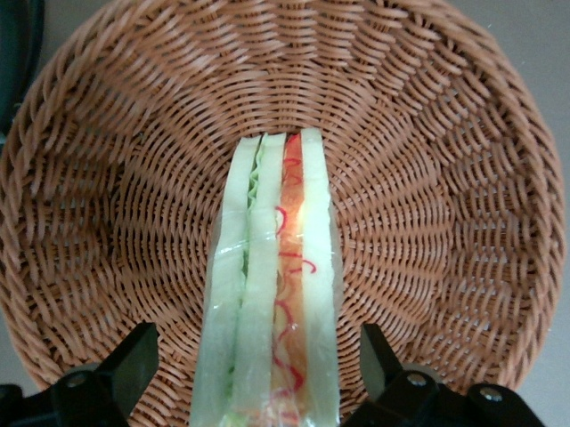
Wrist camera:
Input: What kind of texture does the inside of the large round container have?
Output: Woven, like wicker
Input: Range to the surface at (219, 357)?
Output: about 11.9 cm
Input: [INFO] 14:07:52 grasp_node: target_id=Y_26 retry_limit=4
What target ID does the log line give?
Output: Y_26
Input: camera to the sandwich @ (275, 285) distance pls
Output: about 13.5 cm
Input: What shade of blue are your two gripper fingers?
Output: They're black, not blue.
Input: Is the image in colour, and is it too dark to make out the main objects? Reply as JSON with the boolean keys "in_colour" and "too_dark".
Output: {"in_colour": true, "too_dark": false}
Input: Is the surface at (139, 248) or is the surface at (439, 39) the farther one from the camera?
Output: the surface at (139, 248)
